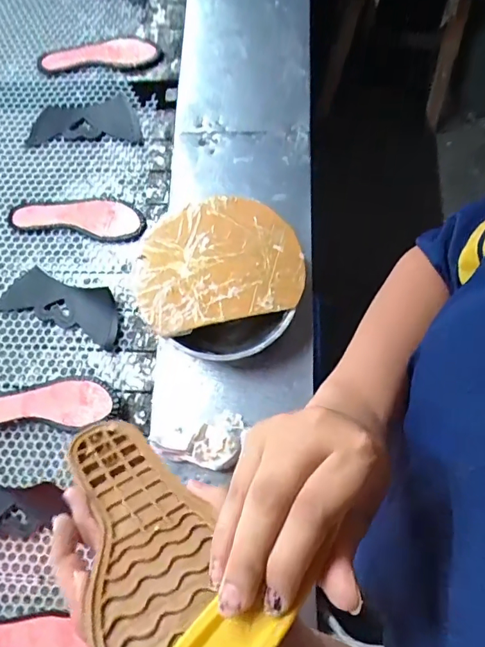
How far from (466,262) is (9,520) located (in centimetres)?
67.7

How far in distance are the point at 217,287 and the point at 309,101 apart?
1.392ft

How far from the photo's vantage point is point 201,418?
671 millimetres

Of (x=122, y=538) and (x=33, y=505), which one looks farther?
(x=33, y=505)

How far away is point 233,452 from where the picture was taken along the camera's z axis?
0.634 meters

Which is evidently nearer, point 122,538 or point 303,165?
point 122,538

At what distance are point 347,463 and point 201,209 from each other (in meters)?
0.547

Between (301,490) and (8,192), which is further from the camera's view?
(8,192)

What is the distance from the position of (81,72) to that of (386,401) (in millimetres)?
912

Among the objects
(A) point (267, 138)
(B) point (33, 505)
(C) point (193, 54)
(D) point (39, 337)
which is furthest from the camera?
(C) point (193, 54)

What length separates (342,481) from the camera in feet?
0.663

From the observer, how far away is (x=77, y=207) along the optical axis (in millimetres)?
808

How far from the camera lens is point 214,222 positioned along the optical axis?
69.2cm

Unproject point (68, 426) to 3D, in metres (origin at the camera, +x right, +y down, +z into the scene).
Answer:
(-0.259, 0.154, 0.694)

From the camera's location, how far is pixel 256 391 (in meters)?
0.677

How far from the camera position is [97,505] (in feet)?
1.026

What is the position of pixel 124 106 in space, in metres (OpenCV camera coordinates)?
(-0.222, -0.408, 0.875)

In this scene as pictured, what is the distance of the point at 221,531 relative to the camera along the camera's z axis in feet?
0.745

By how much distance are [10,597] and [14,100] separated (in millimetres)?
857

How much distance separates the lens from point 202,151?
818 mm

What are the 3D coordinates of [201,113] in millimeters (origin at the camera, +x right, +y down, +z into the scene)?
(-74, -382, 846)

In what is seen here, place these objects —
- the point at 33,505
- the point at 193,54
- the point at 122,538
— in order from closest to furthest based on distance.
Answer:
the point at 122,538, the point at 33,505, the point at 193,54

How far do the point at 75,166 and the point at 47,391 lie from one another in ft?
1.367
